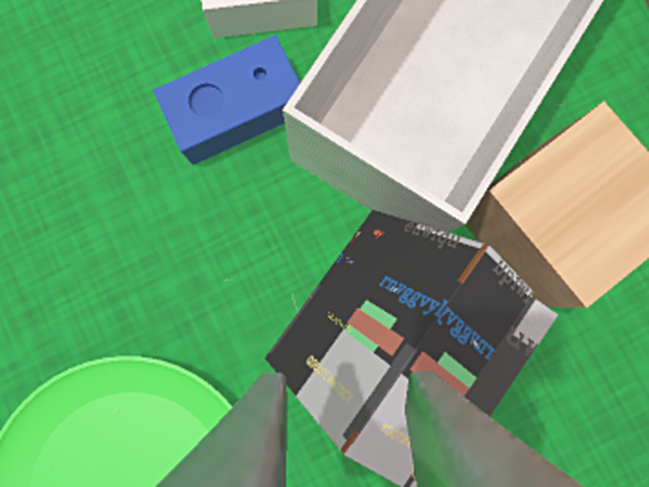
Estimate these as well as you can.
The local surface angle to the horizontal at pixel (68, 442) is 0 degrees.
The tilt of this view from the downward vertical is 6 degrees.
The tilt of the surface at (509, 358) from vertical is 90 degrees.
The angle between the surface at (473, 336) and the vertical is 58 degrees.
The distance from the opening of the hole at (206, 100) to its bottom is 4 mm.
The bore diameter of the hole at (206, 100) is 17 mm.
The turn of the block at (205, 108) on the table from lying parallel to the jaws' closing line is 25 degrees.
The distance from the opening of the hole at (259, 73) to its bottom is 6 mm.
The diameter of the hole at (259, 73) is 7 mm.
